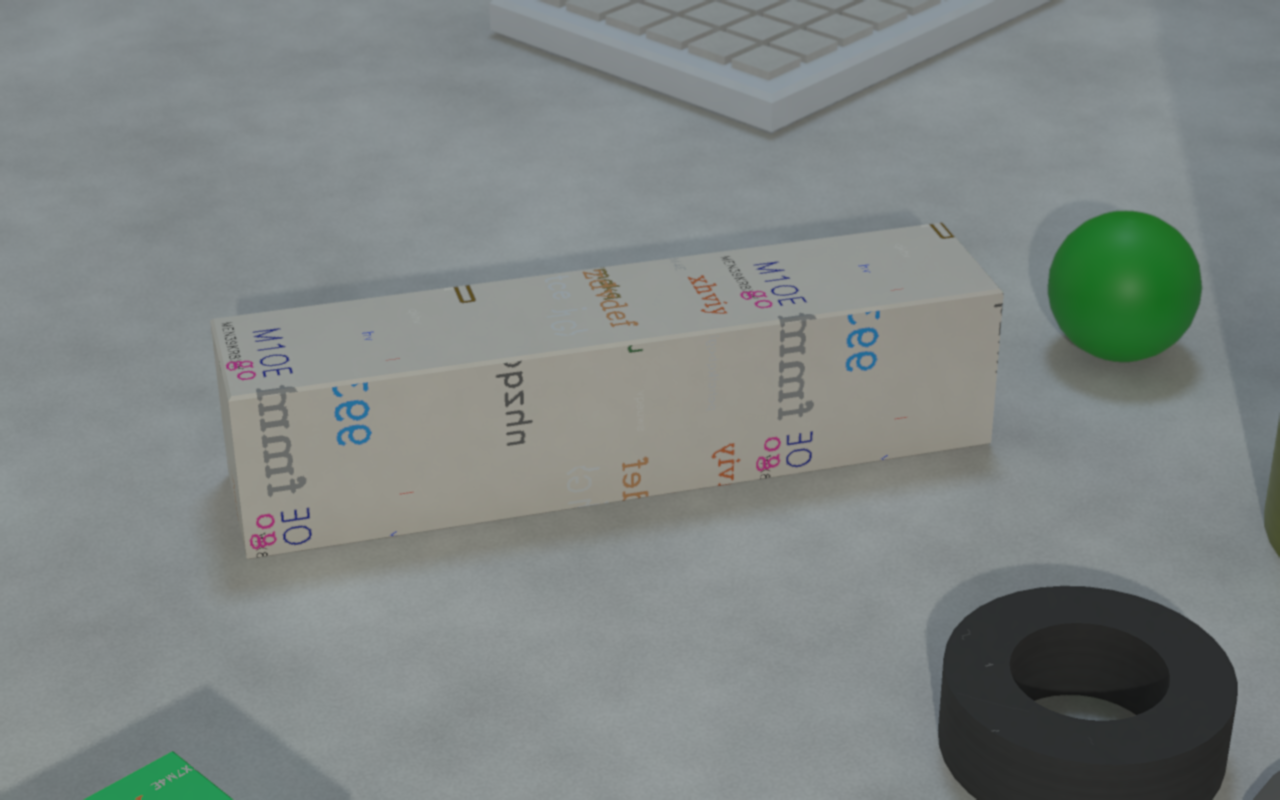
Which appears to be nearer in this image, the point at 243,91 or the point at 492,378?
the point at 492,378

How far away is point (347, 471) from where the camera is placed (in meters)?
0.523

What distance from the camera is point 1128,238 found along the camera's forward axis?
0.582 meters

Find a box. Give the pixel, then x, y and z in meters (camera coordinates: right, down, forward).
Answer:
[602, 385], at (-0.009, -0.003, 0.530)

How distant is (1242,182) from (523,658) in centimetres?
31.6

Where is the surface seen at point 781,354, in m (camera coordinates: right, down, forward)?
(0.033, -0.011, 0.539)

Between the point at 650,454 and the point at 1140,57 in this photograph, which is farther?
the point at 1140,57

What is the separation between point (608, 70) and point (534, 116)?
0.040 meters

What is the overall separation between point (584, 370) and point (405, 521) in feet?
0.182

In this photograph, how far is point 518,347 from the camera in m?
0.524

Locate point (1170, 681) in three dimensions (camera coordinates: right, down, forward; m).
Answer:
(0.106, 0.056, 0.457)

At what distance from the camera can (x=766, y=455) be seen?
55.2cm

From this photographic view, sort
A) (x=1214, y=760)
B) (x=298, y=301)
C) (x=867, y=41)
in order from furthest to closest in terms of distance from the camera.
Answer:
(x=867, y=41)
(x=298, y=301)
(x=1214, y=760)

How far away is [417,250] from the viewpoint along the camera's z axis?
0.663 meters

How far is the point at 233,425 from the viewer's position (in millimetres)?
509

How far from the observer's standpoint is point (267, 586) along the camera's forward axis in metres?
0.520

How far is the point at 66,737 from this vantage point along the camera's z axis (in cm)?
47.4

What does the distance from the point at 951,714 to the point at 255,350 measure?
18.1cm
